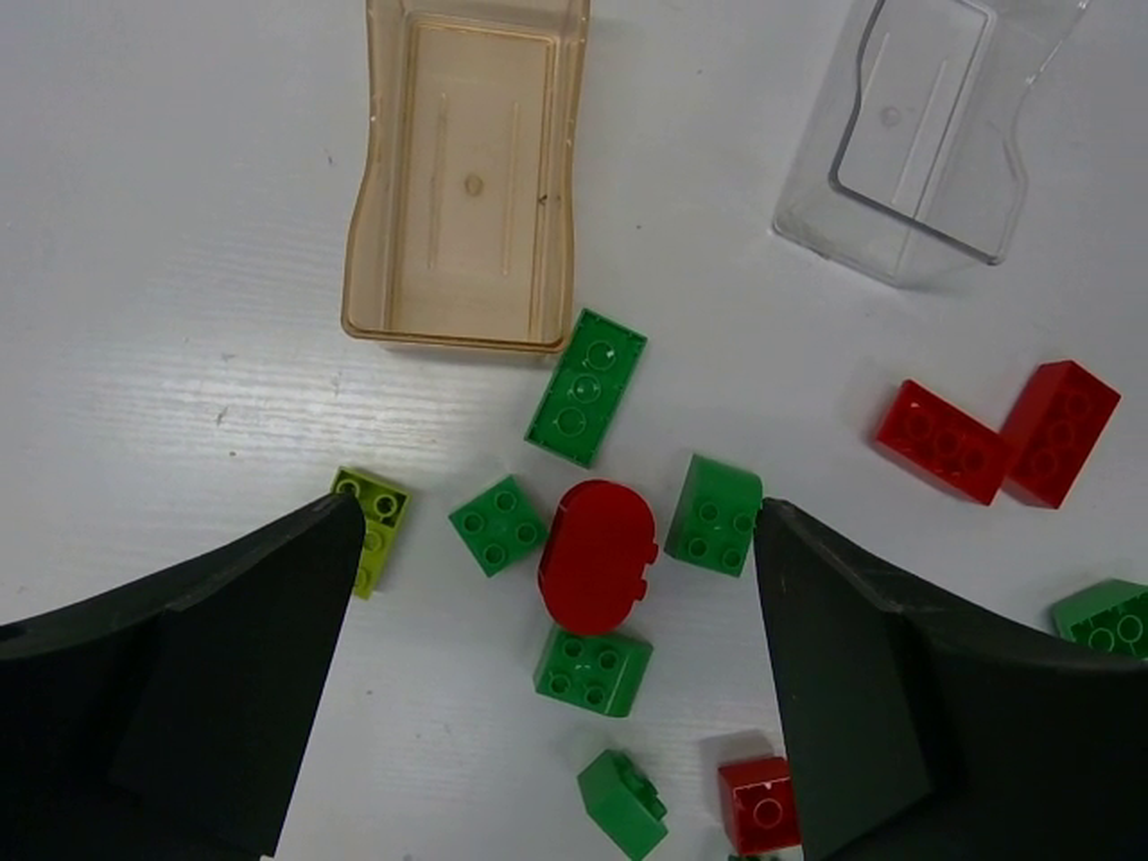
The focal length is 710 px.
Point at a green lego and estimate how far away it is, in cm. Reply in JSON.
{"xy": [711, 530], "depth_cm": 30.7}
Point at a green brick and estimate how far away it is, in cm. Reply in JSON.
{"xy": [600, 359], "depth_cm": 31.1}
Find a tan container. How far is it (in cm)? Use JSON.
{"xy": [460, 246], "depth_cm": 31.2}
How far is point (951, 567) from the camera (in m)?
0.341
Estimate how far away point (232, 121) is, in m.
0.300
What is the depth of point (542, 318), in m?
0.317
